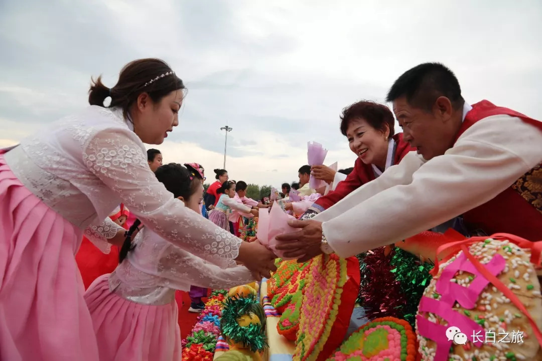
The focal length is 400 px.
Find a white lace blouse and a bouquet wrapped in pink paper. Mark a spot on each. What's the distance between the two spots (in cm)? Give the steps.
White lace blouse: pixel (168, 272), depth ~ 132.9 cm
Bouquet wrapped in pink paper: pixel (273, 227), depth ~ 125.4 cm
Difference in the image plane ~ 38.2 cm
Depth difference = 132.9 - 125.4 = 7.5 cm
Straight-line distance = sqrt(difference in the image plane**2 + depth difference**2) = sqrt(38.2**2 + 7.5**2) = 38.9 cm
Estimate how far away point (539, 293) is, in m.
0.696
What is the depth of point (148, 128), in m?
1.264
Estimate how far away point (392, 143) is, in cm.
175.3
